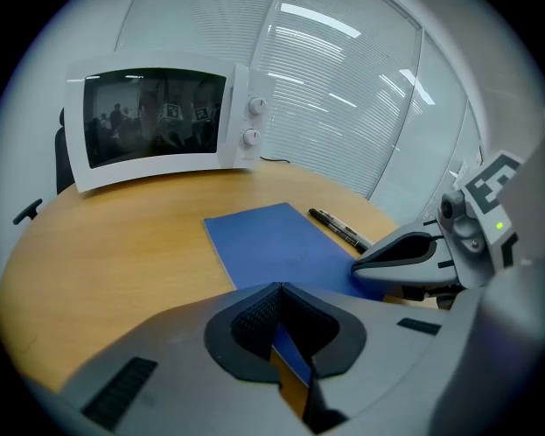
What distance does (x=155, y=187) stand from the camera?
208 mm

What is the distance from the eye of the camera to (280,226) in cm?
19.5

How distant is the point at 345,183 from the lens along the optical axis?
2.955 ft

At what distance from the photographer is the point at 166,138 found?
0.634 ft

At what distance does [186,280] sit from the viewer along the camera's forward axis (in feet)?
0.33

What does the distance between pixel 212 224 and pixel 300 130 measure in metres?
0.79

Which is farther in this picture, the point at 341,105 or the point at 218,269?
the point at 341,105

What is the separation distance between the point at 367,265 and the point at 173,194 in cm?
30.2

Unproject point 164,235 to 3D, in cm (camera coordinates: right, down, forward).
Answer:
(-12.7, 2.1, 13.0)

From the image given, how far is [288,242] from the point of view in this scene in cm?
17.0

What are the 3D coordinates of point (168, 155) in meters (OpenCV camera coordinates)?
(-0.210, -0.126, 0.213)

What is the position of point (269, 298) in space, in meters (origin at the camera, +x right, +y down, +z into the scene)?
(-0.003, 0.057, 0.086)

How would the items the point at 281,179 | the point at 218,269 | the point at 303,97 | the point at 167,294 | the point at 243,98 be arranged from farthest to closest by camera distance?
the point at 303,97 > the point at 281,179 > the point at 243,98 > the point at 218,269 > the point at 167,294

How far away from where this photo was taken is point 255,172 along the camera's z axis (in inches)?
15.29

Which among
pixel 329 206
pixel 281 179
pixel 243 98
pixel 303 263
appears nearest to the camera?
pixel 303 263

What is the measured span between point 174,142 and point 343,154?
0.93 metres

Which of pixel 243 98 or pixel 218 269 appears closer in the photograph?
pixel 218 269

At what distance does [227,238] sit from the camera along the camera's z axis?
153 millimetres

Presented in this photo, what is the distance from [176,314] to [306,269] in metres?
0.12

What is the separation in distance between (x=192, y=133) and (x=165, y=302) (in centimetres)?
28.7

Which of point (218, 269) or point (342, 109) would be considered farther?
point (342, 109)

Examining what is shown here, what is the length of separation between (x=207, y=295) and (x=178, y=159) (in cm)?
27.1

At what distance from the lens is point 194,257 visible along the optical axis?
12.0 cm
